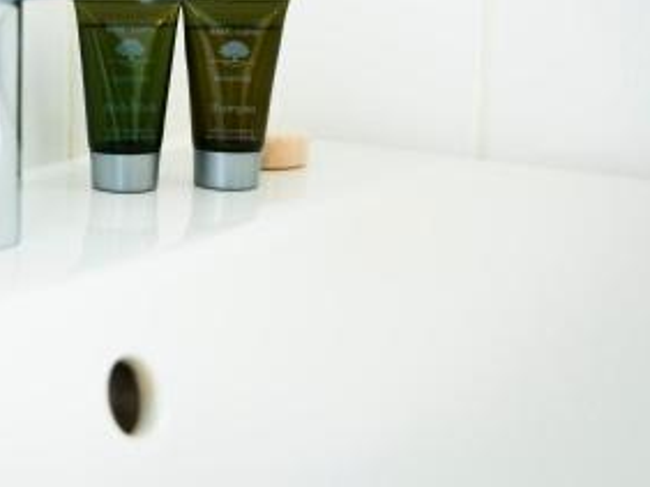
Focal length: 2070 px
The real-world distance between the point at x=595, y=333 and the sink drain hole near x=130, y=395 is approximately 0.212 metres.
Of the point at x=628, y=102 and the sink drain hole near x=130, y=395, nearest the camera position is the sink drain hole near x=130, y=395.
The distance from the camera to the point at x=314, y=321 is 0.757 metres.
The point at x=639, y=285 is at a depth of 0.813 metres.
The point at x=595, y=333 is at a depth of 0.799 metres.
